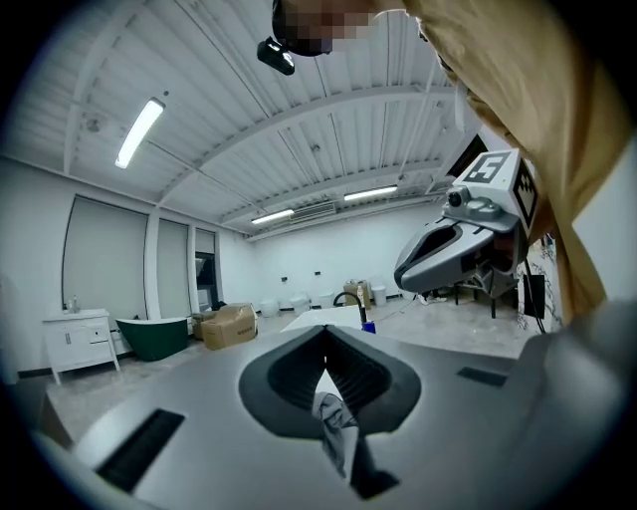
[request] distance from camera to pixel (351, 131)? Use a full sentence.
[reply] The camera depth at pixel (351, 131) is 1.83m.
[request] I'd like the distance from the camera to pixel (424, 169). Use a full sentence.
[reply] The distance from the camera to pixel (424, 169) is 2.55m.
[request] Work out whether pixel (202, 277) or pixel (368, 145) is the more distant one. Use a full sentence.
[reply] Of pixel (202, 277) and pixel (368, 145), the one with the larger depth is pixel (202, 277).
[request] Compute the depth of pixel (223, 140) in camera coordinates. Use a full sentence.
[reply] The range from the camera to pixel (223, 140) is 1.53m.
[request] What is the depth value of pixel (456, 309)? Use a full sentence.
[reply] From where the picture was taken, pixel (456, 309) is about 2.05m away.
[request] Looking at this photo, what's the depth of pixel (228, 303)? Use a full sentence.
[reply] The estimated depth of pixel (228, 303) from the camera is 3.61m.
